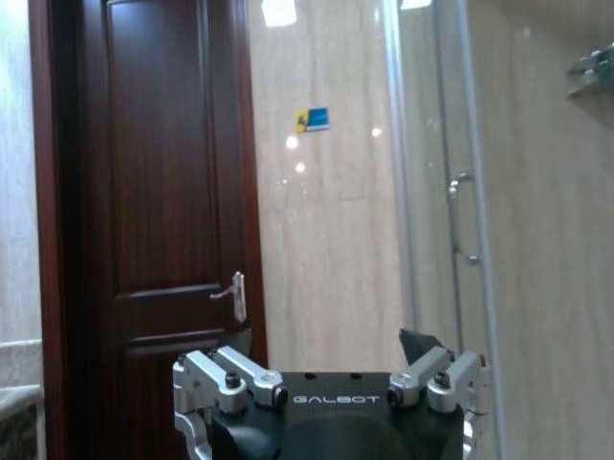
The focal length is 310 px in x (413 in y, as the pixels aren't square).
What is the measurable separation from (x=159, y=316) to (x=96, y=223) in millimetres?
400

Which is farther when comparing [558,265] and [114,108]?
[114,108]

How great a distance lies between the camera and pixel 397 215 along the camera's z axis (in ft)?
3.800

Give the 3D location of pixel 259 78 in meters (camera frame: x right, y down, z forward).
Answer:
(-0.196, -0.456, 1.215)

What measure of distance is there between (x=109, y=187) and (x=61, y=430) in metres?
0.724

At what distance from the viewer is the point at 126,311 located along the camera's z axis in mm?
1285

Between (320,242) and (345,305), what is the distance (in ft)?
0.650

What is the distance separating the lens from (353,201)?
118.2cm

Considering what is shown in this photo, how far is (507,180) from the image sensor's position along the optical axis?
1.155 metres

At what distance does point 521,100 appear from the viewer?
3.813 feet

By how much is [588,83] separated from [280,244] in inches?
47.61

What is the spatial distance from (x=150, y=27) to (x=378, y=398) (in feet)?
5.150

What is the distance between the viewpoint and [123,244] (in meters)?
1.299

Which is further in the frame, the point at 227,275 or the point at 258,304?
the point at 227,275

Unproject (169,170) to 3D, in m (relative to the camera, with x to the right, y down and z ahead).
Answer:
(-0.590, -0.201, 1.308)

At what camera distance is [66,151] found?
4.093 feet

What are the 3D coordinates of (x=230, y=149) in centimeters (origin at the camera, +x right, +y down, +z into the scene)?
(-33.0, -26.3, 130.3)

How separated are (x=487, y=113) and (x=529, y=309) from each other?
1.851ft

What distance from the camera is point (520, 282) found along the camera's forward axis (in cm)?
114.5

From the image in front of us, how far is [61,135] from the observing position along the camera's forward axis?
4.054ft

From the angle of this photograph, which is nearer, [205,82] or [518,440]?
[518,440]
